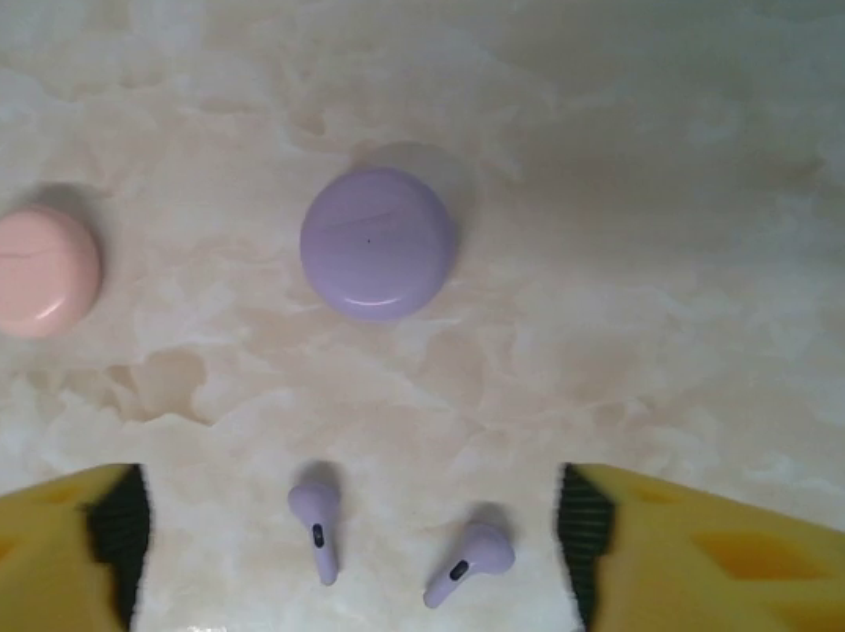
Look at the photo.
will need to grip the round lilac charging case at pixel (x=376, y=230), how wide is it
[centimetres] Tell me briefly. Somewhere near 4.7cm.
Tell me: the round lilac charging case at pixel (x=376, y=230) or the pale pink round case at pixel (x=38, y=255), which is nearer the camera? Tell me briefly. Going with the round lilac charging case.
